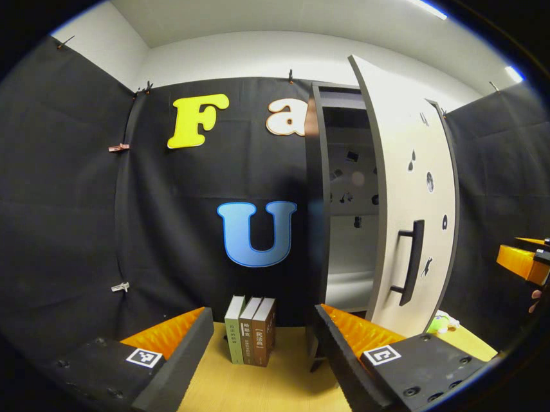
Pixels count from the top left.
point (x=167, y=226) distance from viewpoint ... 0.792 m
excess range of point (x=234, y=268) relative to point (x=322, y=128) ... 0.416 m
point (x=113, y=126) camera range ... 0.639 m
